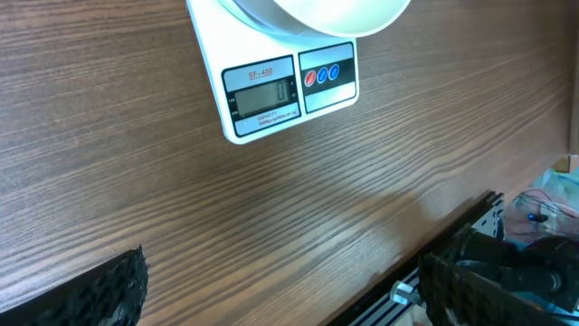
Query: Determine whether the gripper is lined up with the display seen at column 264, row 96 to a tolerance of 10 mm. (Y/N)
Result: N.
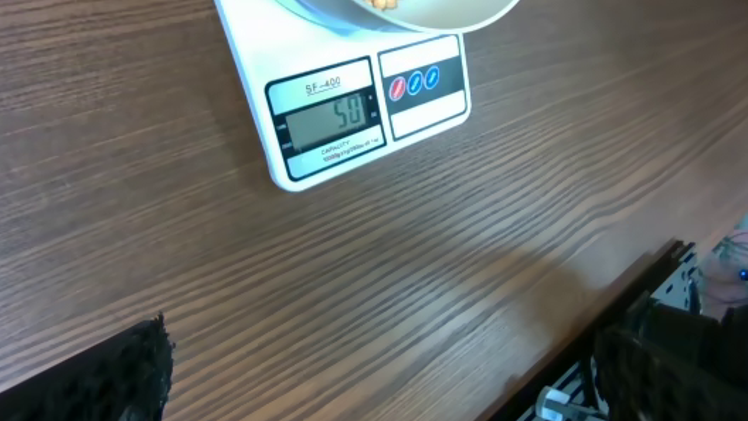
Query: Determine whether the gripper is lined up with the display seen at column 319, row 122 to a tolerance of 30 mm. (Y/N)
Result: N.
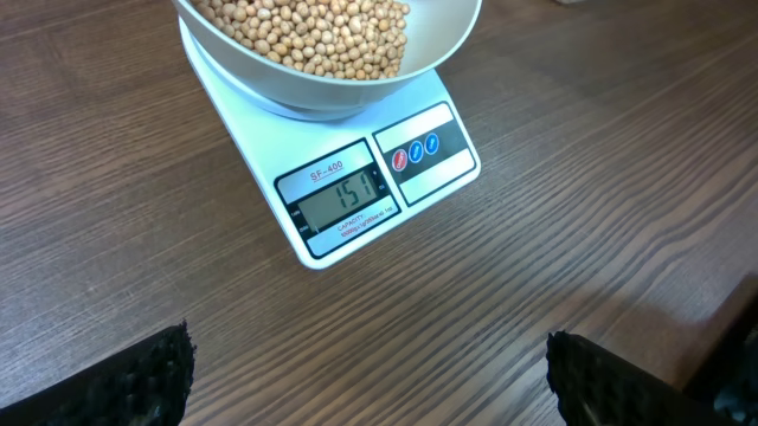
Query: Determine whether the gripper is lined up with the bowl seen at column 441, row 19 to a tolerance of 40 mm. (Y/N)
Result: N.
